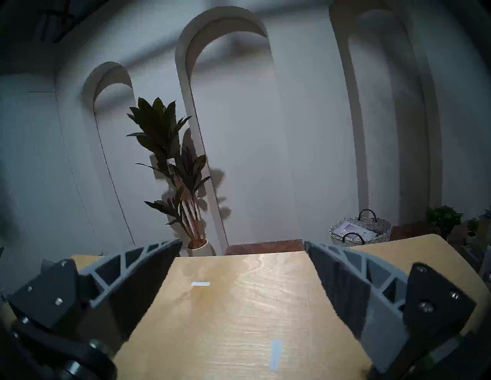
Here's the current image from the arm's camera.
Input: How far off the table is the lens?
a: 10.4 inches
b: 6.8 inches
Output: a: 10.4 inches
